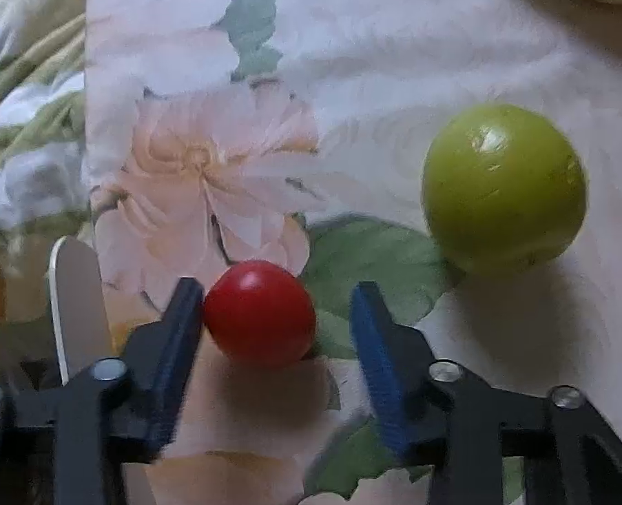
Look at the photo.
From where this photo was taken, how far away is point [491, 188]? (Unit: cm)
10.4 cm
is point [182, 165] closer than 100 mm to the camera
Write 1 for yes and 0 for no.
0
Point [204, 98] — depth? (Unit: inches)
6.5 in
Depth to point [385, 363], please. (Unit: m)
0.089 m
